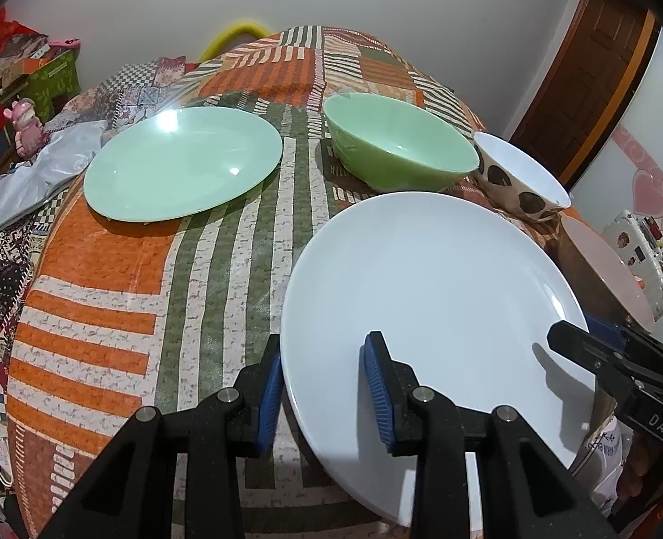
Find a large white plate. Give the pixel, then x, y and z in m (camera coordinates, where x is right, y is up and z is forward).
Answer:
(427, 295), at (0.054, -0.014, 0.152)

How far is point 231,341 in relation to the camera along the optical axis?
133 millimetres

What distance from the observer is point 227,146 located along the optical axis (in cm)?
23.4

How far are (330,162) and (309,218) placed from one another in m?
0.081

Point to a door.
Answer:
[584,65]

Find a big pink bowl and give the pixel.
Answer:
(603, 267)

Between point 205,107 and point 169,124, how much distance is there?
1.77 inches

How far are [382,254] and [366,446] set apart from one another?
0.325 feet

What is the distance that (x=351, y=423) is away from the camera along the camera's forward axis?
0.310 ft

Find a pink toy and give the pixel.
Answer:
[28,120]

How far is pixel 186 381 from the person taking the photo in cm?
11.8

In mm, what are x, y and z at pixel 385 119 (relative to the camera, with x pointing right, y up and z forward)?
(57, 157, 262)

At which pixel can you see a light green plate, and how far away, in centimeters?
[185,167], 20.8 centimeters

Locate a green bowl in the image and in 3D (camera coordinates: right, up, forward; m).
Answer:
[400, 139], at (0.073, 0.137, 0.270)

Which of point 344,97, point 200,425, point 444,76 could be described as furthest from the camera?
point 444,76

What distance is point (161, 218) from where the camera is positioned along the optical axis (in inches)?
6.12

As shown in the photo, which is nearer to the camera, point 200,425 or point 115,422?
point 200,425

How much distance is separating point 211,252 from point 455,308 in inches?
5.83

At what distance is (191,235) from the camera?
166mm

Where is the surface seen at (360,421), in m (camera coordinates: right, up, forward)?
(0.011, -0.058, 0.096)

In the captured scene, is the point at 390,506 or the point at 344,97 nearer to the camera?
the point at 390,506

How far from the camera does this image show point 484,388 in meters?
0.124

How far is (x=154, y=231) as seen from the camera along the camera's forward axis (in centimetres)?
16.2
